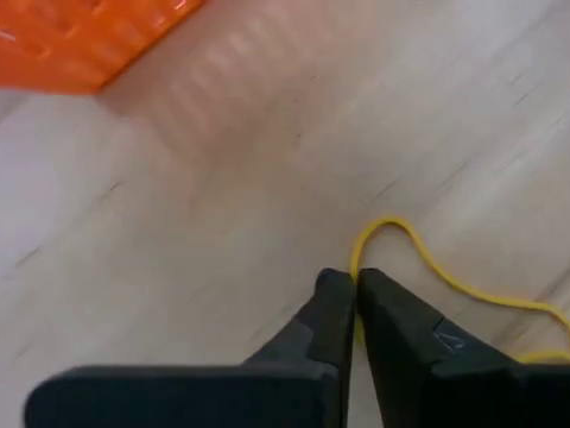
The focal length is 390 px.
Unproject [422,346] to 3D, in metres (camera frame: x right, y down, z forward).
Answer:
(0.023, 0.022, 0.061)

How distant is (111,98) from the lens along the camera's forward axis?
10.5 cm

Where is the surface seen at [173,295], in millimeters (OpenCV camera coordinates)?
(-29, 22, 106)

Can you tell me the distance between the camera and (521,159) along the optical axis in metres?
0.095

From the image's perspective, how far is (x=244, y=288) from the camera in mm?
104

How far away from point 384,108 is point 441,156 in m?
0.019

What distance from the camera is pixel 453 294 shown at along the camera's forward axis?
0.098 m

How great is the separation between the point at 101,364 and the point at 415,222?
0.093 meters

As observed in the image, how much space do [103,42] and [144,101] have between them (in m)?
0.016

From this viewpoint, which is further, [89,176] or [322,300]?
[89,176]

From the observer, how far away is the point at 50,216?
10.9cm

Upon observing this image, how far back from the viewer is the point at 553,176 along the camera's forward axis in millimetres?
94

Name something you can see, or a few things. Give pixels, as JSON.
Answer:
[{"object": "yellow rubber band", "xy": [468, 290]}]

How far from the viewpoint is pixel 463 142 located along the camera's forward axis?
3.78 inches

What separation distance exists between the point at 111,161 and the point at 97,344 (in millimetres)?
50

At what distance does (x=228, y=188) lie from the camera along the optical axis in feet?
0.338

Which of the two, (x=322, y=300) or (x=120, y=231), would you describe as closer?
(x=322, y=300)
